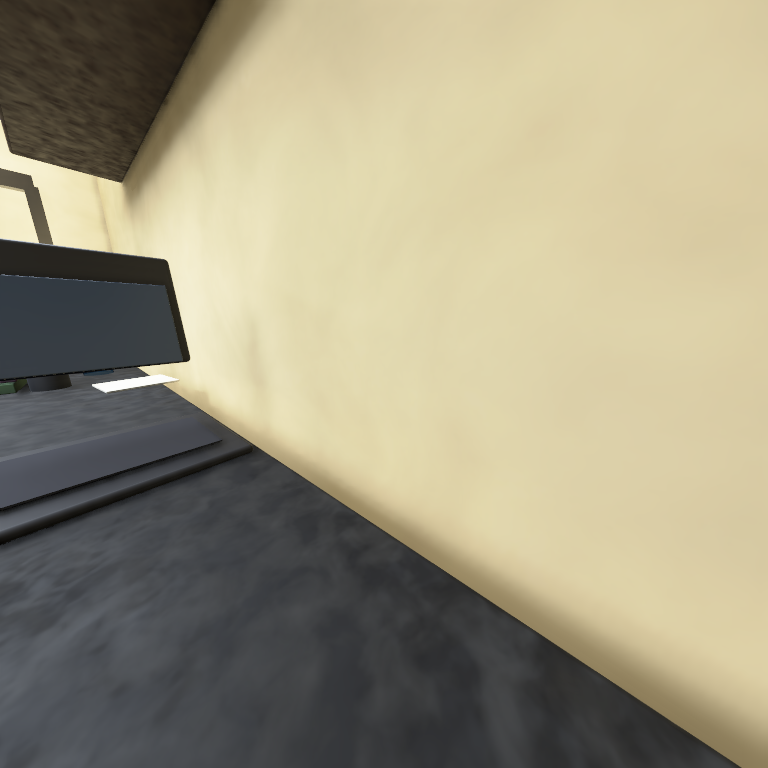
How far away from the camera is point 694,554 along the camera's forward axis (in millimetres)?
279

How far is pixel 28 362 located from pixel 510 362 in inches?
32.26

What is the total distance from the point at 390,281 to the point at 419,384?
183 mm

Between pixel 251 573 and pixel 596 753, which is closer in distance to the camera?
pixel 596 753

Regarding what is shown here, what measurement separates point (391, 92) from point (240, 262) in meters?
0.593

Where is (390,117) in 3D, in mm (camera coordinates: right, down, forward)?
(10, -401, 407)

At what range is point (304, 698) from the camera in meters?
0.198

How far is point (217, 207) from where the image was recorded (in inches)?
32.52

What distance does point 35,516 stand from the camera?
34.8cm

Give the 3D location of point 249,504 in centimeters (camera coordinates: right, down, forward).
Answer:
(-19.9, 17.8, 39.9)

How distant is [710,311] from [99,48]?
1469 millimetres

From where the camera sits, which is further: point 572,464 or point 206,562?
point 572,464

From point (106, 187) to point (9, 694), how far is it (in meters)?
2.759

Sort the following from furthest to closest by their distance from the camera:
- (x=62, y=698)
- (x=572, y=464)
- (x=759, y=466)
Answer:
1. (x=572, y=464)
2. (x=759, y=466)
3. (x=62, y=698)

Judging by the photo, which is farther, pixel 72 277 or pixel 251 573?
pixel 72 277

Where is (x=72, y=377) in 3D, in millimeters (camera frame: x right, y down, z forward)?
(-1353, -28, 1173)

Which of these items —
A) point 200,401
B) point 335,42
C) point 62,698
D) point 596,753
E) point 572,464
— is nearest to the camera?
point 596,753

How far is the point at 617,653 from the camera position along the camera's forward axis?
0.342m

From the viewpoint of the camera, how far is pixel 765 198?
21.4 cm

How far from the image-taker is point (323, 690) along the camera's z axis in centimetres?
20.2

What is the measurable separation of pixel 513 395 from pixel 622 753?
295mm

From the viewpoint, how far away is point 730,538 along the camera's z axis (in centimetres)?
26.0

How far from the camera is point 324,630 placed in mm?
241
